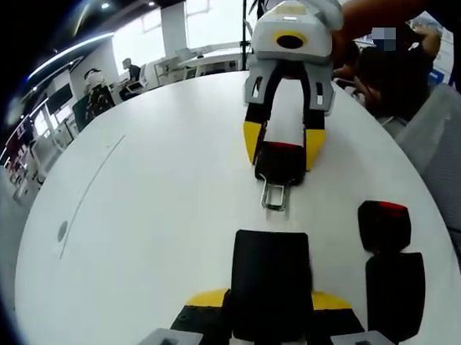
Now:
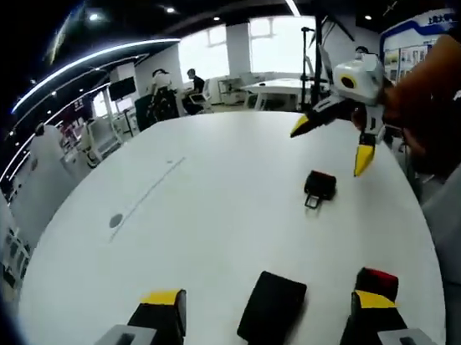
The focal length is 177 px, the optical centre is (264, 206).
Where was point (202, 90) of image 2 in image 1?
[139, 77]
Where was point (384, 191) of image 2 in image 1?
[350, 130]
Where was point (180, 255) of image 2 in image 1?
[127, 249]
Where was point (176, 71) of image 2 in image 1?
[112, 65]
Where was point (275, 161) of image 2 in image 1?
[220, 116]
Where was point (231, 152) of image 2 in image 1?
[170, 119]
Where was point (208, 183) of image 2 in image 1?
[147, 156]
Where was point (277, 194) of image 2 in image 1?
[228, 147]
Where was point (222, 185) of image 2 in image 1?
[162, 154]
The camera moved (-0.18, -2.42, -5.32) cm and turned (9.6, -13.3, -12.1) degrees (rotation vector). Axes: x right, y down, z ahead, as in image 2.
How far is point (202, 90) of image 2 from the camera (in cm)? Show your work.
Match in image 1: (139, 77)
Lens distortion: too large to triangulate
Depth ≈ 304.8 cm
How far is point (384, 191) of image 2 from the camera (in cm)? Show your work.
Match in image 1: (350, 130)
Lens distortion: too large to triangulate
Depth ≈ 30.2 cm
